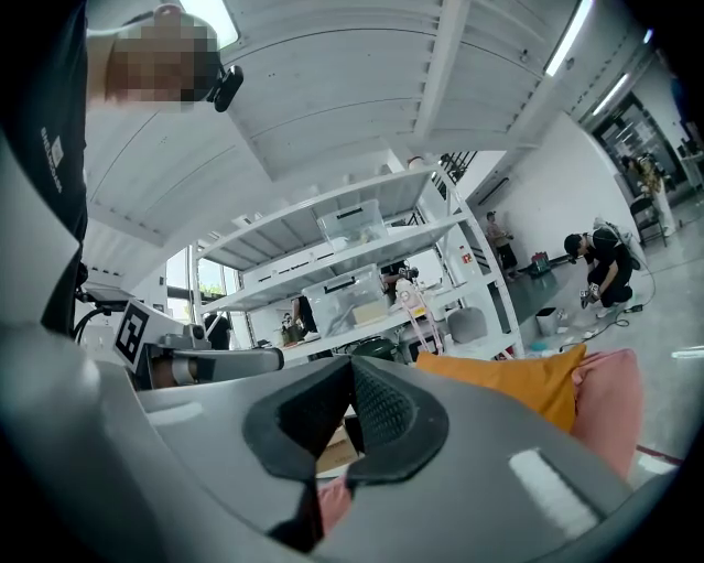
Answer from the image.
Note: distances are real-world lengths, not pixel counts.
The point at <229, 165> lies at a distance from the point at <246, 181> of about 0.26 metres.
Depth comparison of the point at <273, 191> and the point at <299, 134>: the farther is the point at <273, 191>.
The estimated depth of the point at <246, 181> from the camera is 1.51 metres.
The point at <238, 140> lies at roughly 0.96 metres from the camera.
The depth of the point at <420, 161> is 1.02 metres.
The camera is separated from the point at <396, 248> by 1.16 metres.
